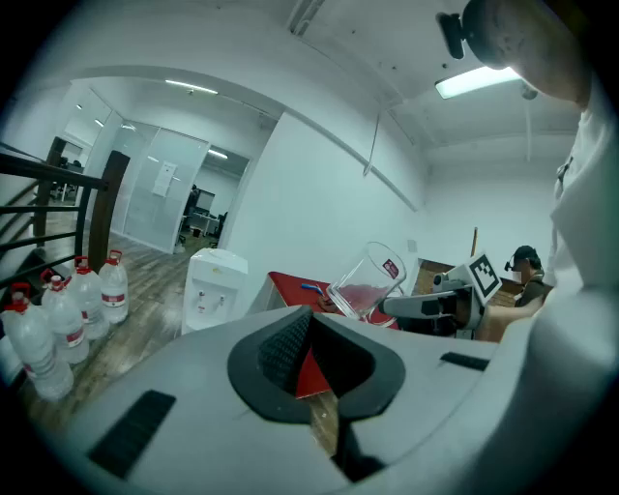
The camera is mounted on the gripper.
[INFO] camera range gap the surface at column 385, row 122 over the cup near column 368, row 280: 130.0 centimetres
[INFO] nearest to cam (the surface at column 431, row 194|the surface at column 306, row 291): the surface at column 306, row 291
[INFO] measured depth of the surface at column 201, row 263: 60.5 centimetres
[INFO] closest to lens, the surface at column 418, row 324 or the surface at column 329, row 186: the surface at column 418, row 324
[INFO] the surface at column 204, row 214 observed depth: 450.8 centimetres
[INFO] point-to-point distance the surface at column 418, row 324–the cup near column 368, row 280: 11.3 centimetres
